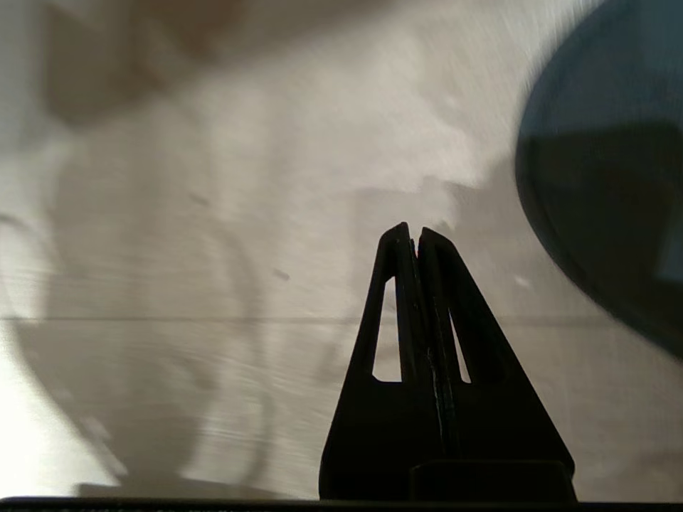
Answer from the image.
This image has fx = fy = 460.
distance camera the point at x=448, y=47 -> 15.1cm
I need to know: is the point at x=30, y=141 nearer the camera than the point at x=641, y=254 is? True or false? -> false
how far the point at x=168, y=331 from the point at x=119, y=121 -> 12.5cm
